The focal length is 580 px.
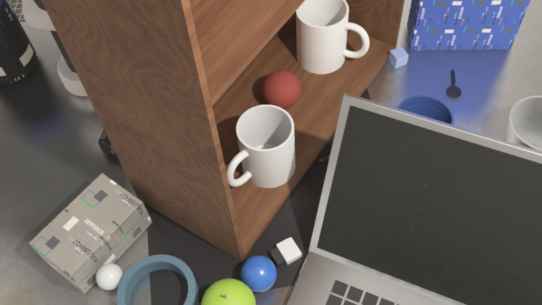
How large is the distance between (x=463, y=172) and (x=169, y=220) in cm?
38.0

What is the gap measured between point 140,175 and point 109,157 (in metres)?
0.147

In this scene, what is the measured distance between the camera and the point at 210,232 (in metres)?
0.717

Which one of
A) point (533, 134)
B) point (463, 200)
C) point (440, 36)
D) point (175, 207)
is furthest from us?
point (440, 36)

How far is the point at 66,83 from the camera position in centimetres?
88.1

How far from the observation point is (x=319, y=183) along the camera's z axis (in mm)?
791

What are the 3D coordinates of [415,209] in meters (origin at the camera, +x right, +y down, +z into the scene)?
(0.158, 0.062, 0.638)

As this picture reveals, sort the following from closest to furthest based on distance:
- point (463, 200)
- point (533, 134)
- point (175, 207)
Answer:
point (463, 200), point (175, 207), point (533, 134)

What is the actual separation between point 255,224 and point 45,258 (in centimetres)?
26.0

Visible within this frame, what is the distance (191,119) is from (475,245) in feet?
1.115

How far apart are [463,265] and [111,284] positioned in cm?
41.0

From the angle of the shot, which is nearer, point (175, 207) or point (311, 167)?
point (175, 207)

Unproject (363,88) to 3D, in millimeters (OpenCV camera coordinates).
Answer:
(138, -96, 870)

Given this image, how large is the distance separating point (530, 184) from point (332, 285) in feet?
0.832

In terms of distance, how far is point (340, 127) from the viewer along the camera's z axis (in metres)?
0.631

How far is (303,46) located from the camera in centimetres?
85.8

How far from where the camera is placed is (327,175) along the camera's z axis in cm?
66.4

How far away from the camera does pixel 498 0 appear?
2.721ft

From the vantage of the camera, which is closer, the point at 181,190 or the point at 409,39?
the point at 181,190

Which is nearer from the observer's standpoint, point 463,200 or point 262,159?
point 463,200

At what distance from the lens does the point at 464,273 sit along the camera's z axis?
2.131 feet

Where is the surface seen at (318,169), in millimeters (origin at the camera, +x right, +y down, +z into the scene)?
(65, 24, 803)

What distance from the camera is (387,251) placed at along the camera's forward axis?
67.7 centimetres
